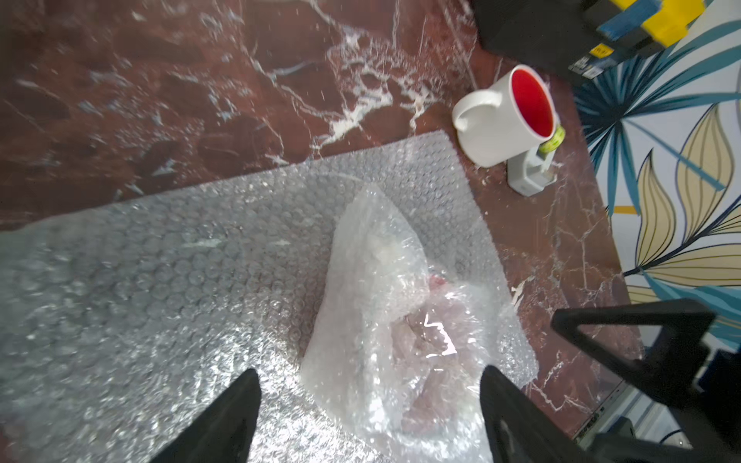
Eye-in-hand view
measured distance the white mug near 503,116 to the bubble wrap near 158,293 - 345 millimeters
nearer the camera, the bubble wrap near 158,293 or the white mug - the bubble wrap
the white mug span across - 81 millimeters
